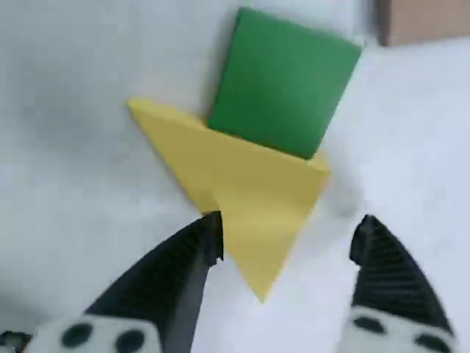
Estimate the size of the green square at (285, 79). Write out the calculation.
Real size ~ 3.6 cm
Edges: (264, 145), (302, 26)
Size in the image = sqrt((302 - 264)**2 + (145 - 26)**2) = 125 px
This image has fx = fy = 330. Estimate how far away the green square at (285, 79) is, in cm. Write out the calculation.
Distance from the camera = focal length * real size / size in the image = 330 * 3.6 / 125 = 9.5 cm
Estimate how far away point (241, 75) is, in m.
0.098
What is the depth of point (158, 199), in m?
0.122
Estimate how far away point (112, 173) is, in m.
0.118
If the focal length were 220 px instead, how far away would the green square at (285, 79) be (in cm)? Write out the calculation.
Distance from the camera = focal length * real size / size in the image = 220 * 3.6 / 125 = 6.3 cm
